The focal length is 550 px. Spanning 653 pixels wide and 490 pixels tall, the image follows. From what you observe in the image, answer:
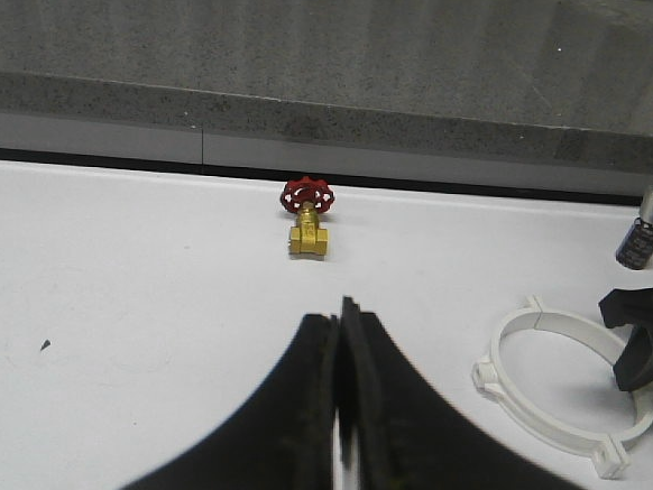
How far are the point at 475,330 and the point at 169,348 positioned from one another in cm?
24.1

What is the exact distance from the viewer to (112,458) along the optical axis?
13.44 inches

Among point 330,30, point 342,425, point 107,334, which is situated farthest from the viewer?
point 330,30

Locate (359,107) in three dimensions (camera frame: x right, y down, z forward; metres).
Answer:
(0.032, -0.135, 0.532)

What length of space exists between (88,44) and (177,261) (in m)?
0.266

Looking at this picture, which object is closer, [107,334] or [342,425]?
[342,425]

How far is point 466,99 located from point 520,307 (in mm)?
228

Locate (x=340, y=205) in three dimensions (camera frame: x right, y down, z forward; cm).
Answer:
(1.5, -4.1, 57.0)

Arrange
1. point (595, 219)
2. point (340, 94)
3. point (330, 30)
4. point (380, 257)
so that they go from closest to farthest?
point (380, 257)
point (340, 94)
point (595, 219)
point (330, 30)

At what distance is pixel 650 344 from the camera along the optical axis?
0.364m

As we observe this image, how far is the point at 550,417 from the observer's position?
38.0 centimetres

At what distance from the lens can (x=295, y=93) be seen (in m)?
0.539

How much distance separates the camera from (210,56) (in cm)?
58.3

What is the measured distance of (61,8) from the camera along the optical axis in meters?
0.639

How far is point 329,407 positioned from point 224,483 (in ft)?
0.095

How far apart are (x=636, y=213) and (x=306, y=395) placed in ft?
2.101

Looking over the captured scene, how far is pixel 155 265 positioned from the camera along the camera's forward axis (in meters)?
0.471

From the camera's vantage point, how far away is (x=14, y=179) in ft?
1.771

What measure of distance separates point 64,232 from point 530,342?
40.8 cm

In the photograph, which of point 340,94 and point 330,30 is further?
point 330,30

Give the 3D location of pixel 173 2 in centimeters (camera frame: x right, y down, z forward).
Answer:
(-19.5, -31.0, 70.0)

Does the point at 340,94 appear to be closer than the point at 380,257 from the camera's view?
No

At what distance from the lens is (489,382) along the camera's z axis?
406mm
